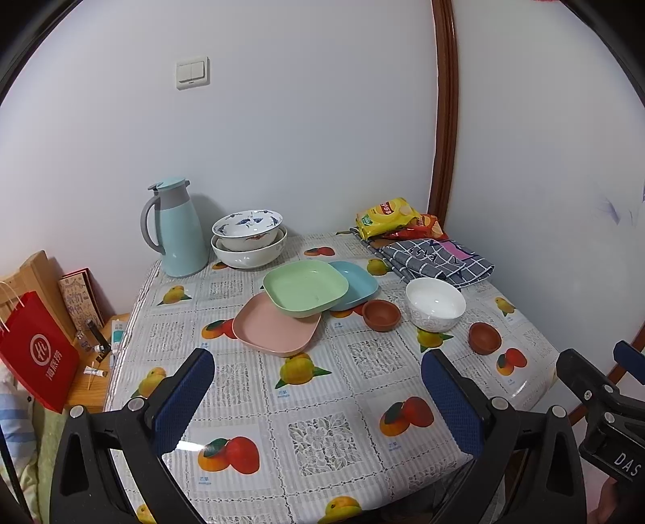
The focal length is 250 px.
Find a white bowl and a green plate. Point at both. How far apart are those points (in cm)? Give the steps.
White bowl: at (435, 302), depth ≈ 45.3 cm
Green plate: at (303, 288), depth ≈ 47.4 cm
Gap in the image plane ≈ 26.3 cm
Depth gap = 47.4 − 45.3 = 2.1 cm
Distance = √(gap in the image plane² + depth gap²) = √(26.3² + 2.1²) = 26.4 cm
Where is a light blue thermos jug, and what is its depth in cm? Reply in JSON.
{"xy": [182, 246], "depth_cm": 53.0}
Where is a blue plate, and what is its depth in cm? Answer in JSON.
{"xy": [363, 284], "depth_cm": 52.7}
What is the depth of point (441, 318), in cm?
37.1
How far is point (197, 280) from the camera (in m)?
0.55
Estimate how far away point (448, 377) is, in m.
0.08
